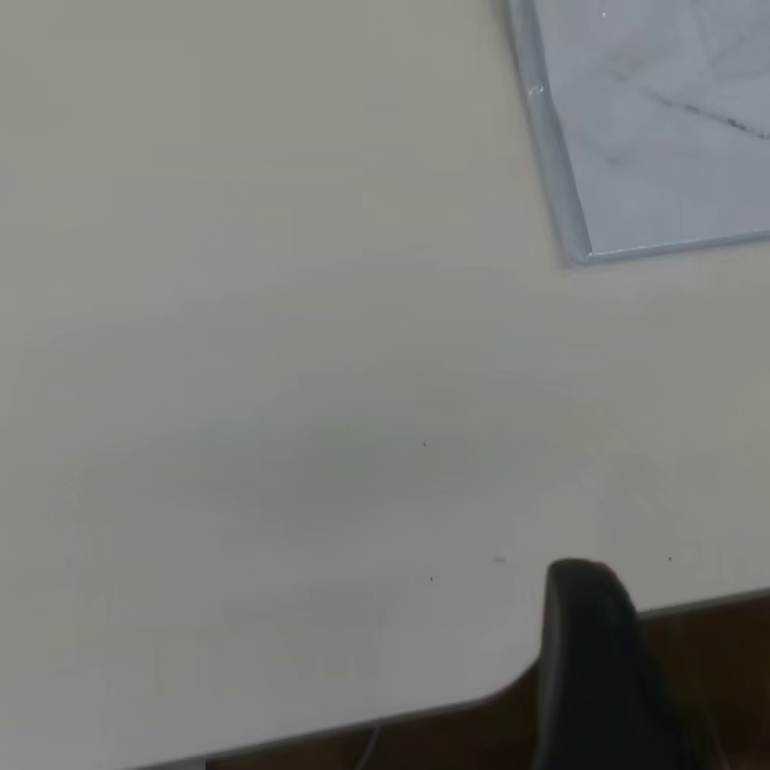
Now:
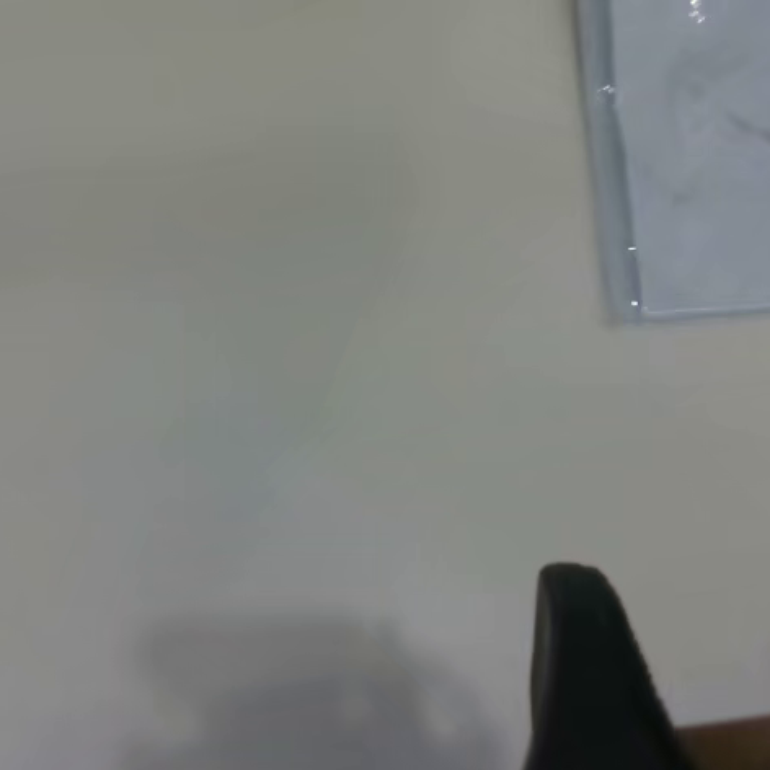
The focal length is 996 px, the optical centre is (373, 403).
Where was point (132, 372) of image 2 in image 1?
[133, 332]
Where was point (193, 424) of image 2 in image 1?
[188, 371]
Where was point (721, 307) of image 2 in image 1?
[663, 244]
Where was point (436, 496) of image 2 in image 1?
[415, 418]
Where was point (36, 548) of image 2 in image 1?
[46, 485]
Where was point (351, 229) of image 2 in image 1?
[324, 205]
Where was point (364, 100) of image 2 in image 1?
[330, 106]
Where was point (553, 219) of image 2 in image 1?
[504, 185]
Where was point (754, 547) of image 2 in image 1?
[721, 444]
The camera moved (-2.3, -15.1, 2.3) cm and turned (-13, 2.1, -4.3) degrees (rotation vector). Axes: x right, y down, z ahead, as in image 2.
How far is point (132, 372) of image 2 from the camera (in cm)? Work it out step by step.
Match in image 1: (133, 332)
Lens distortion: small
Corrected for the turn = (133, 332) rotated by (13, -2.1, 4.3) degrees = (97, 75)
Shift in y = 75 − 372 = -297 px
Pixels from centre = 75 − 403 = -328 px
Depth = (focal length × move down − pixels from centre × move ahead) ÷ shift = (996 × (-15.1) − (-328) × 2.3) ÷ (-297) = (-15039.6 − (-754.4)) ÷ (-297) = -14285.2 ÷ (-297) = 48.1 cm
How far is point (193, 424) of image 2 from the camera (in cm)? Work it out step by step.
Match in image 1: (188, 371)
Lens distortion: small
Corrected for the turn = (188, 371) rotated by (13, -2.1, 4.3) degrees = (154, 122)
Shift in y = 122 − 424 = -302 px
Pixels from centre = 122 − 403 = -281 px
Depth = (focal length × move down − pixels from centre × move ahead) ÷ shift = (996 × (-15.1) − (-281) × 2.3) ÷ (-302) = (-15039.6 − (-646.3)) ÷ (-302) = -14393.3 ÷ (-302) = 47.7 cm
